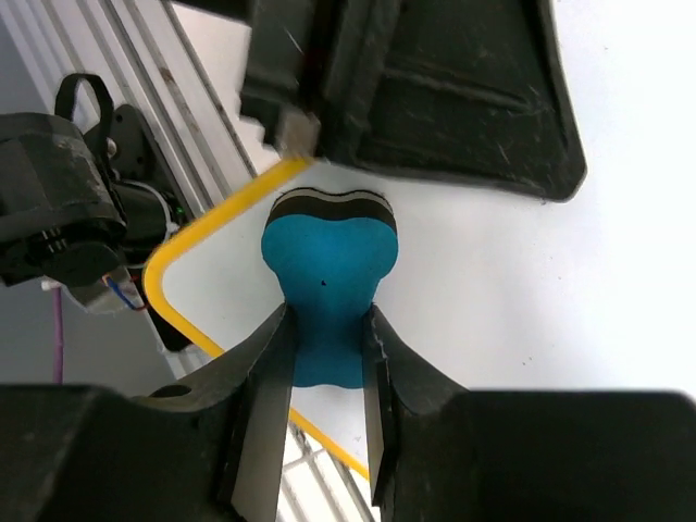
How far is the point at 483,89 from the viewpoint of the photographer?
0.104 meters

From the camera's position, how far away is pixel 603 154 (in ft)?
0.468

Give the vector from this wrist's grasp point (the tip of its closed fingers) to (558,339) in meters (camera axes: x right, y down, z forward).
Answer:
(0.091, 0.013, 0.021)

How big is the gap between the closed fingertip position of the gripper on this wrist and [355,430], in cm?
7.2

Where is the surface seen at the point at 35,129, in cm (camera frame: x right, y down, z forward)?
(-16.0, -7.0, 21.5)

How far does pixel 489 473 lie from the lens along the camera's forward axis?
3.0 centimetres

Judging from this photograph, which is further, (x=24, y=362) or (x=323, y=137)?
(x=24, y=362)

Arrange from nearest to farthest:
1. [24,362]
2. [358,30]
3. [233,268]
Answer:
[358,30]
[233,268]
[24,362]

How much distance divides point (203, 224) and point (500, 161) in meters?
0.092

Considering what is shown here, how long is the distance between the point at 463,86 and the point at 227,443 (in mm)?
92

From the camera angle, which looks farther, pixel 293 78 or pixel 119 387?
pixel 119 387

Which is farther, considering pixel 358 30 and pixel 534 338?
pixel 534 338

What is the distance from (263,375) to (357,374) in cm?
6.6

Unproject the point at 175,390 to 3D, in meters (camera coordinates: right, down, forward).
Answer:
(-0.031, 0.022, 0.076)

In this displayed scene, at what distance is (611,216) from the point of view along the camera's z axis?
15.0 centimetres

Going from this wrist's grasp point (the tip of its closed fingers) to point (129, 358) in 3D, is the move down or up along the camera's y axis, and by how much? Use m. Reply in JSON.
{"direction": "down", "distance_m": 0.059}

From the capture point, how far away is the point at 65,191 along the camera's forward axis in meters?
0.212

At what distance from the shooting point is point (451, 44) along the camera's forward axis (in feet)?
0.315

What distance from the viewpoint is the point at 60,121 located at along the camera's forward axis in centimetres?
23.1

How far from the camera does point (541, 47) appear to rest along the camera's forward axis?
0.104 meters

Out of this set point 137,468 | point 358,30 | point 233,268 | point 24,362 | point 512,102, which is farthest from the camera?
point 24,362

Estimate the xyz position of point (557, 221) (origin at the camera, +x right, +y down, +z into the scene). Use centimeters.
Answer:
(7.2, -1.6, 14.6)

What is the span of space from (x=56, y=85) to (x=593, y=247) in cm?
41.9

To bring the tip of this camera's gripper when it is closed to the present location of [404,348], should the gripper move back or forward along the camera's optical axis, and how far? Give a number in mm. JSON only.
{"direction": "back", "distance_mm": 47}

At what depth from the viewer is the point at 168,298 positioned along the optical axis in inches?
5.96

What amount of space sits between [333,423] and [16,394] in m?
0.170
